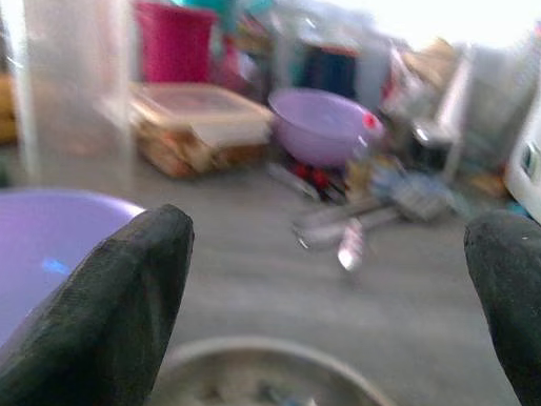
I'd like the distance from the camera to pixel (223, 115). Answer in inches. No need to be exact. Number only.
17
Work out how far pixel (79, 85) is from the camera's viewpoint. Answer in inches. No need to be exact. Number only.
12
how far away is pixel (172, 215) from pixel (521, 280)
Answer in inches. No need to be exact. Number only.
3
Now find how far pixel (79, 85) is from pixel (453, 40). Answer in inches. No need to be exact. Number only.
20
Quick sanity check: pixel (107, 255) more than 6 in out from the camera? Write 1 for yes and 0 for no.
0
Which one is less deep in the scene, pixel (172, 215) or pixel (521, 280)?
pixel (521, 280)
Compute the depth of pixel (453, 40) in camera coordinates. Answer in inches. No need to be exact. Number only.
23
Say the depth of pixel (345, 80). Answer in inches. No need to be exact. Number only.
23
